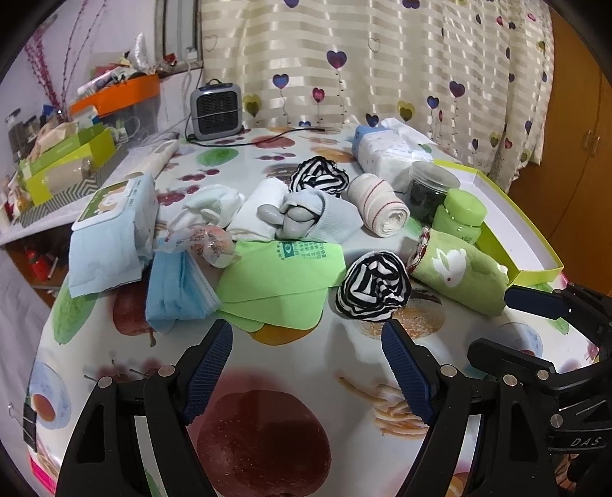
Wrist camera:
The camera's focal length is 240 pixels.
**How far into the scene is the fruit-printed tablecloth seen at (x=268, y=439), counting from the camera?**
about 4.4 inches

**Would you say the point at (x=137, y=203) or the small grey heater seen at (x=216, y=111) is farther from the camera?**
the small grey heater seen at (x=216, y=111)

**Looking at this photo, is the point at (x=348, y=100) or the point at (x=298, y=450) farther from where the picture was taken?**
the point at (x=348, y=100)

**Would you say the point at (x=360, y=265) sits under 4 inches away from the camera?**
no

**distance camera the point at (x=217, y=203)**
about 7.8 inches

**Give me the depth of the point at (x=358, y=255).**
about 8.7 inches

**I'd like the distance from the camera to the point at (x=492, y=268).**
about 6.9 inches

